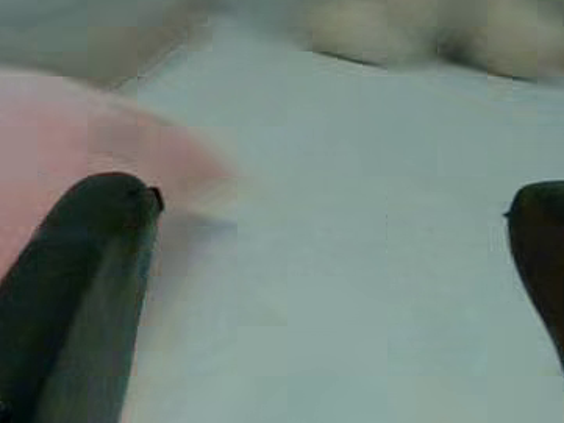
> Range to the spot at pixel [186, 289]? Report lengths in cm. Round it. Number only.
46
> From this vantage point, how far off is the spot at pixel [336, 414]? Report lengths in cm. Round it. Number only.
38
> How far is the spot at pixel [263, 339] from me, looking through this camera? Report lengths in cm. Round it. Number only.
43
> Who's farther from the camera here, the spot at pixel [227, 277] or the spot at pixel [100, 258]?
spot at pixel [227, 277]
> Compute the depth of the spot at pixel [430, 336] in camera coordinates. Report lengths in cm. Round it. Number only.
45
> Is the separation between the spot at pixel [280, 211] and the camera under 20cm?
Nope.
